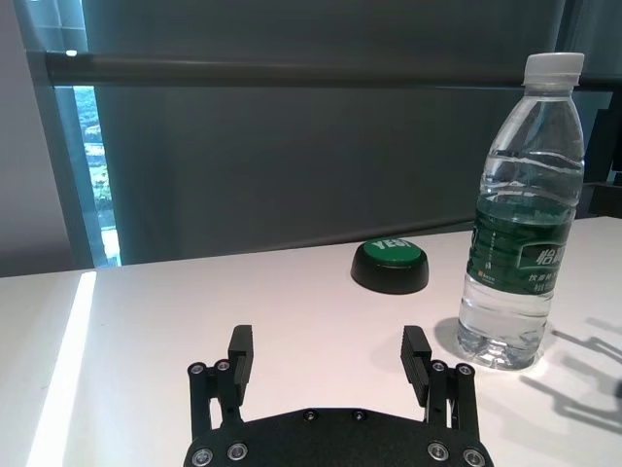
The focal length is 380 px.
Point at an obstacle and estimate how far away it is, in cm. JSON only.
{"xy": [520, 224], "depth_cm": 24.7}
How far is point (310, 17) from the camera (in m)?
0.879
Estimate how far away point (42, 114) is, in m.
0.426
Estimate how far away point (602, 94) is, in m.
1.202
